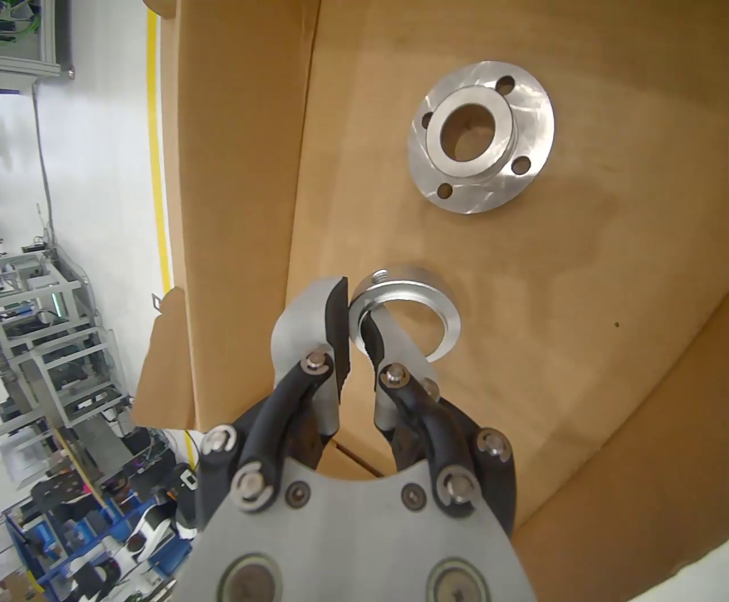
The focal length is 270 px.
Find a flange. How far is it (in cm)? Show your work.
Location: (483, 192)
Edge pixels: (424, 98), (536, 176)
Size in pixels = sqrt((536 - 424)^2 + (176 - 98)^2) = 136 px
Actual size: about 5.6 cm
Depth = focal length * actual size / size in pixels = 270 * 5.6 / 136 = 11.1 cm
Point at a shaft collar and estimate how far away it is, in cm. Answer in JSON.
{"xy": [409, 279], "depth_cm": 11.2}
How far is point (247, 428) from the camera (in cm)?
7.6
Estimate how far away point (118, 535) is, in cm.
284.7
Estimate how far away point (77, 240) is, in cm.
250.2
